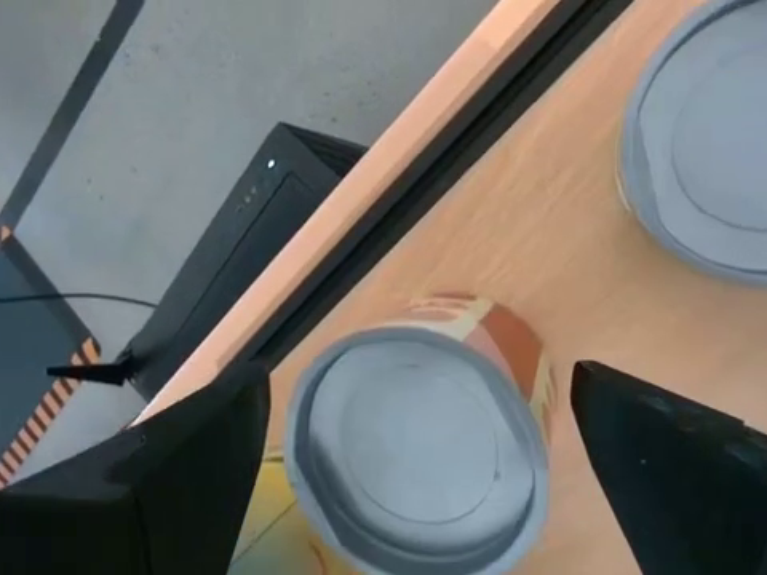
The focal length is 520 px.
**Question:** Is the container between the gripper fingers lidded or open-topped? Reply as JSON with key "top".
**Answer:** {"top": "lidded"}

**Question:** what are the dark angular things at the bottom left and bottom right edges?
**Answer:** the gripper's fingers

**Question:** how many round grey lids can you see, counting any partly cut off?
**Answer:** two lids

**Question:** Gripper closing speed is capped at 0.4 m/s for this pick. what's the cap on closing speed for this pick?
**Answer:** 0.4 m/s

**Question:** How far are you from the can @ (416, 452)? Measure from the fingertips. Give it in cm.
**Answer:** 3.2 cm

